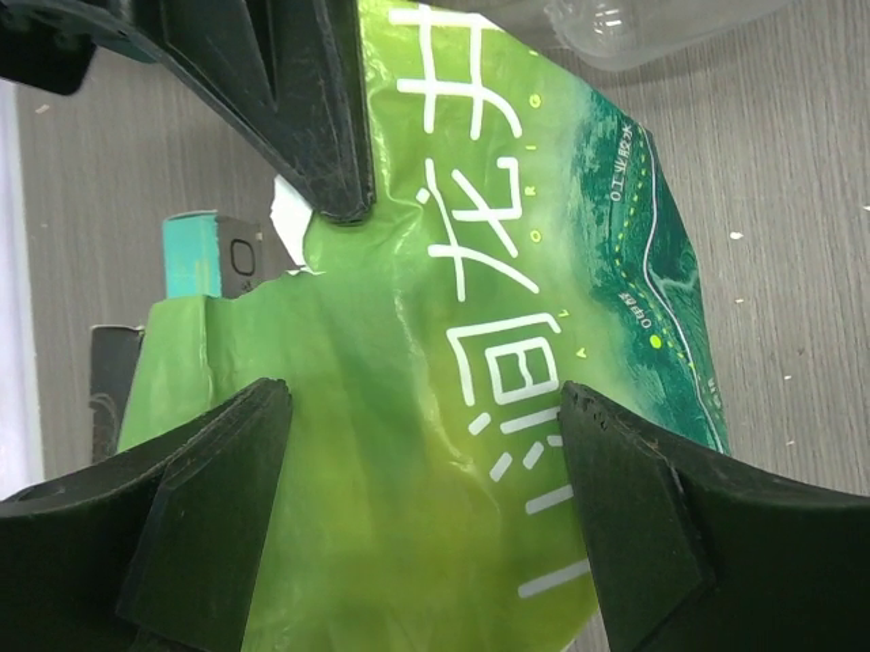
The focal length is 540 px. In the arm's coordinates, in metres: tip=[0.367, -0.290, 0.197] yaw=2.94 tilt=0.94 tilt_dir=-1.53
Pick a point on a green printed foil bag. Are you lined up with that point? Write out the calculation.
Green printed foil bag: pixel (518, 264)
Going straight down, the gripper lands at: (424, 394)
Error right in the image ≈ 0.024 m
Error up in the image ≈ 0.038 m
Image right, in the arm's axes = (cos(yaw), sin(yaw)) = (cos(2.94), sin(2.94)) = (-0.980, 0.200)
Image up, in the arm's axes = (-sin(yaw), cos(yaw)) = (-0.200, -0.980)
Move = error right · image right + error up · image up = 0.024 · (-0.980, 0.200) + 0.038 · (-0.200, -0.980) = (-0.031, -0.032) m
New position = tip + move = (0.367, -0.290) + (-0.031, -0.032) = (0.336, -0.322) m
Length of the move = √((-0.031)² + (-0.032)²) = 0.045 m
Lined up (within 0.02 m)? 0.045 ≥ 0.02, so no
